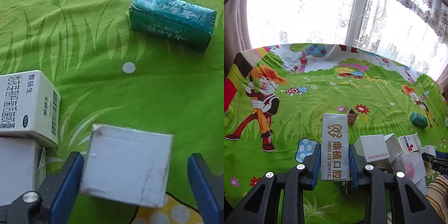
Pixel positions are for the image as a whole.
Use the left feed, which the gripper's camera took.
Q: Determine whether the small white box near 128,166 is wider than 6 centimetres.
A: No.
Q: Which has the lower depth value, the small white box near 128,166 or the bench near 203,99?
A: The small white box.
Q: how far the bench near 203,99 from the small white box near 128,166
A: Around 8.2 centimetres.
